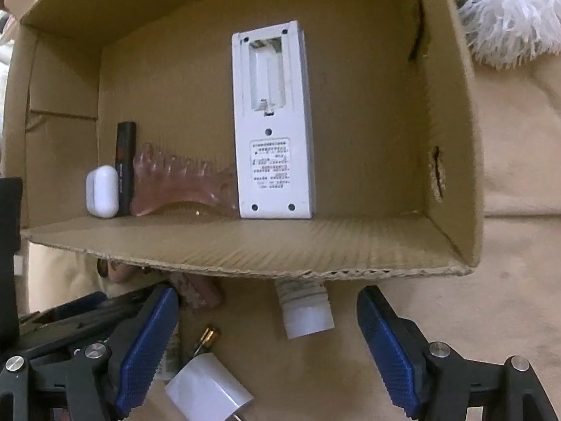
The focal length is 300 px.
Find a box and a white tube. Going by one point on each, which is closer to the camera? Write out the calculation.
Box: at (453, 148), depth ~ 8.9 cm
White tube: at (304, 309), depth ~ 15.0 cm
Compare the depths: 8.9 < 15.0
Closer: box
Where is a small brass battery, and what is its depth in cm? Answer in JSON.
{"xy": [206, 336], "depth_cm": 18.4}
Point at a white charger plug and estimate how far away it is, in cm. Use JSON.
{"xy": [211, 397], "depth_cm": 15.2}
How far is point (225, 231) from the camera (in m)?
0.155
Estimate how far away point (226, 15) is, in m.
0.190
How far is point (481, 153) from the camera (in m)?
0.067
